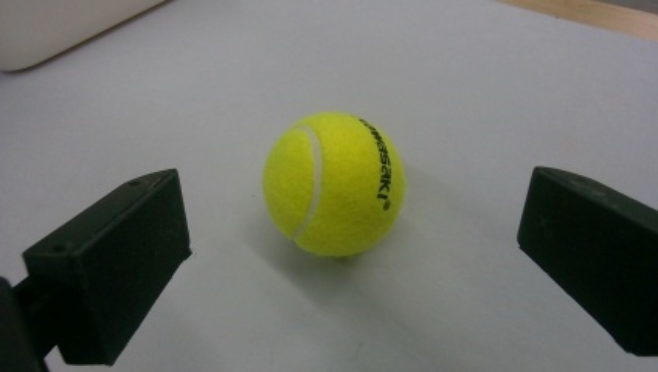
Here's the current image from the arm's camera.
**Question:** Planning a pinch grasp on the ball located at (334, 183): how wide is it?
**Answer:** 6.1 cm.

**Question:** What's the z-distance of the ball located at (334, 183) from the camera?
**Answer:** 13.0 cm.

